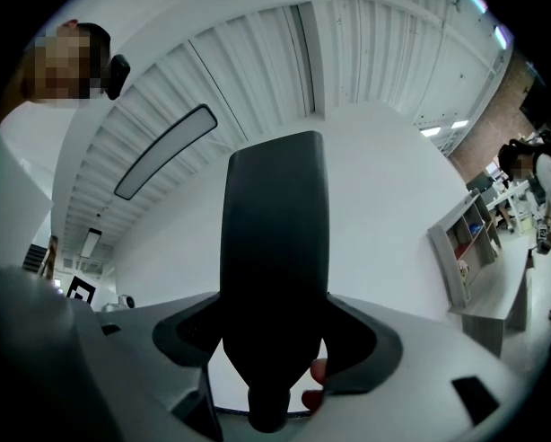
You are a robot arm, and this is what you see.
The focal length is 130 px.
how far is it the surface at (206, 288) to the wand at (274, 226)
Answer in a sentence.
Going straight from the surface at (206, 288) to the wand at (274, 226) covers 116.7 cm.
Between the surface at (337, 181) and the surface at (191, 287), what's the distance? Answer in a sentence.
Going straight from the surface at (337, 181) to the surface at (191, 287) covers 149.9 cm.
At what distance from the camera does the surface at (196, 260) appear? Answer in a sentence.
The range from the camera to the surface at (196, 260) is 106.3 cm.
What's the spatial distance between the surface at (196, 260) and the surface at (391, 208)? Answer in a sentence.
The 3D distance between the surface at (196, 260) and the surface at (391, 208) comes to 161.2 cm.
Along the viewing direction, how far away is the wand at (274, 226)? Answer in a sentence.
The wand at (274, 226) sits 9.1 cm from the camera.
